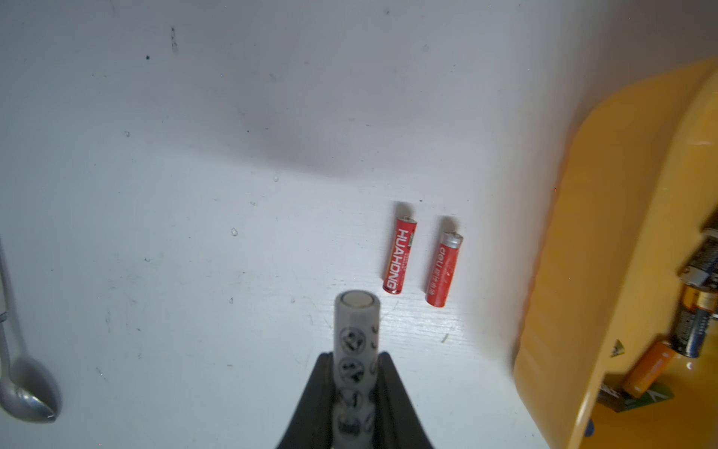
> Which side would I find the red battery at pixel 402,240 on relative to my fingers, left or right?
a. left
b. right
b. right
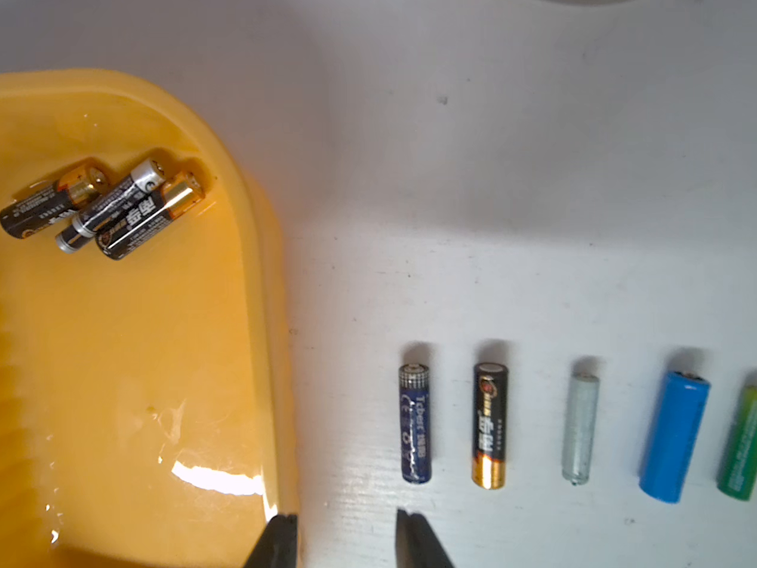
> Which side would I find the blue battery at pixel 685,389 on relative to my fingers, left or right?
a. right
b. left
a. right
